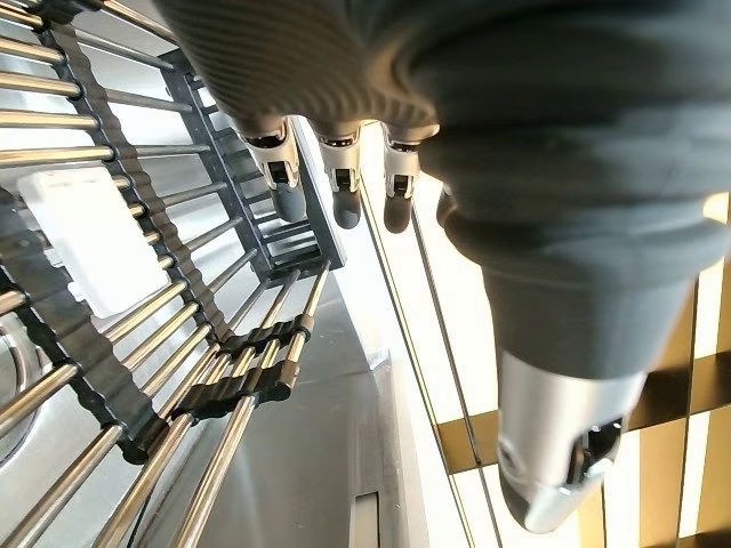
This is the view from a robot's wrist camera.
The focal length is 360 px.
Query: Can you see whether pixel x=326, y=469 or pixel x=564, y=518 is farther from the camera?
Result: Pixel x=326, y=469
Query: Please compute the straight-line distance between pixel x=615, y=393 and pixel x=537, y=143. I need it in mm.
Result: About 47 mm
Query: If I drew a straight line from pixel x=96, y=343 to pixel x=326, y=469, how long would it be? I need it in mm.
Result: About 224 mm
